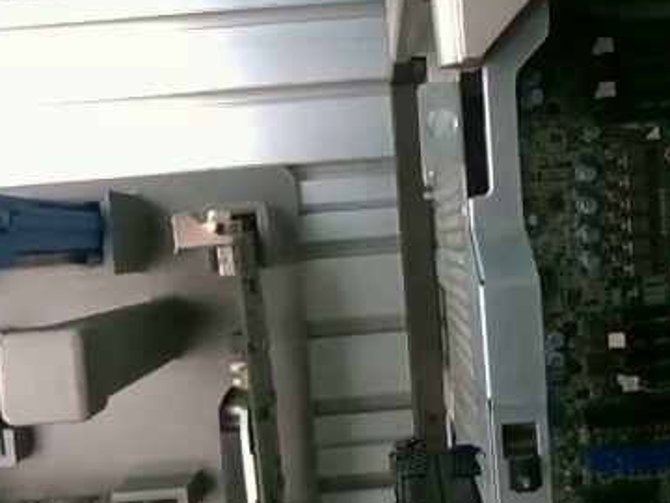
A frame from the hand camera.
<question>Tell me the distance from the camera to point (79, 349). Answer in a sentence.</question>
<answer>Point (79, 349) has a depth from the camera of 9.1 inches.</answer>
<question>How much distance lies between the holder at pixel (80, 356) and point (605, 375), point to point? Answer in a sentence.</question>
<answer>A string stretched from the holder at pixel (80, 356) to point (605, 375) would measure 9.4 inches.</answer>
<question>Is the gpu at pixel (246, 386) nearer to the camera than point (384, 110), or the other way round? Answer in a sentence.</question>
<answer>Between point (384, 110) and the gpu at pixel (246, 386), the one more in the foreground is the gpu at pixel (246, 386).</answer>
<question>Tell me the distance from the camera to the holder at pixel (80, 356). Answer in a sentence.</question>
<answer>Along the camera's viewing axis, the holder at pixel (80, 356) is 9.1 inches out.</answer>
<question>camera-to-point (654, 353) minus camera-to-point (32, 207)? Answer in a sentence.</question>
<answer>The distance from the camera to point (654, 353) exceeds that to point (32, 207) by 2.6 inches.</answer>
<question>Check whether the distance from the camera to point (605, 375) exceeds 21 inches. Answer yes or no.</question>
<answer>No</answer>
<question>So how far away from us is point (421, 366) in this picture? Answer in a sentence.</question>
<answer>The z-distance from the camera to point (421, 366) is 13.9 inches.</answer>
